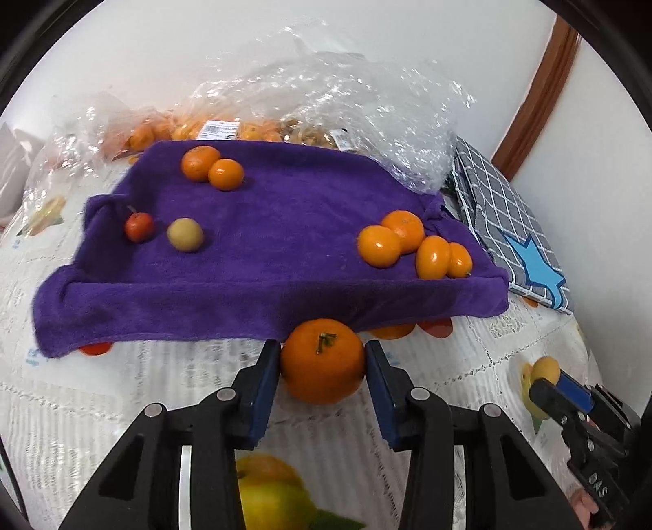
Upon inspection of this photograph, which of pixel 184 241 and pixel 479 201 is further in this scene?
pixel 479 201

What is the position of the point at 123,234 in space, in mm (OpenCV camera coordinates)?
(-150, -36, 142)

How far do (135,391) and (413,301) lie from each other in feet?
0.579

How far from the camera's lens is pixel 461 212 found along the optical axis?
0.312m

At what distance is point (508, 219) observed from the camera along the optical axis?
33.0 centimetres

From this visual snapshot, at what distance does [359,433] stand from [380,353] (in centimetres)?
5.2

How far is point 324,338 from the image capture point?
0.109 metres

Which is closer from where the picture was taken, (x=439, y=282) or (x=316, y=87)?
(x=439, y=282)

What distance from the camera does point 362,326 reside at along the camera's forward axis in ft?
0.517

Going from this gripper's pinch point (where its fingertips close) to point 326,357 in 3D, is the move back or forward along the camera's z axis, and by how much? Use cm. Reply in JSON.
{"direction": "back", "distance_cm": 2.5}

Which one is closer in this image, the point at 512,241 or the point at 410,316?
the point at 410,316

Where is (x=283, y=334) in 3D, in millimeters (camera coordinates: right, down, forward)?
(-22, 29, 137)

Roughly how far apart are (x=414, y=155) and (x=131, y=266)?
339 mm

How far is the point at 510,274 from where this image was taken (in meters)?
0.230

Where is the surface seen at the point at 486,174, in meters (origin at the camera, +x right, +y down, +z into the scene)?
(0.300, -0.199, 0.356)

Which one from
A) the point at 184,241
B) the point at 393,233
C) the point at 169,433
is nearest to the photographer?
the point at 169,433

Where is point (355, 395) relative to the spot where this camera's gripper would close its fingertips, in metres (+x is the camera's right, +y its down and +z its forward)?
(0.019, 0.030, 0.002)

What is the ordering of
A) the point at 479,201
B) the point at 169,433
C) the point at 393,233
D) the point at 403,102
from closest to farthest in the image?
the point at 169,433 → the point at 393,233 → the point at 403,102 → the point at 479,201

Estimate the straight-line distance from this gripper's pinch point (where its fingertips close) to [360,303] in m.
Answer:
0.033

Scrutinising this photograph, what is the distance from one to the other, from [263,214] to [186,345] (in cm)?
12.9

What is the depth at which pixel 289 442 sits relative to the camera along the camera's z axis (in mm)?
107

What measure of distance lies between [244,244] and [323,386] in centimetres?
12.0

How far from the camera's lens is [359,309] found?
143 millimetres

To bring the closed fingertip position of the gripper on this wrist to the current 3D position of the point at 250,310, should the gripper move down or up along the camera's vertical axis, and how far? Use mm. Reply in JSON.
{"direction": "up", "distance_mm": 21}

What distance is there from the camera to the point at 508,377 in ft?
0.537

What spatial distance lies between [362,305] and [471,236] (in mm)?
167

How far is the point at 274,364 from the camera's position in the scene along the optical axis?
0.337 ft
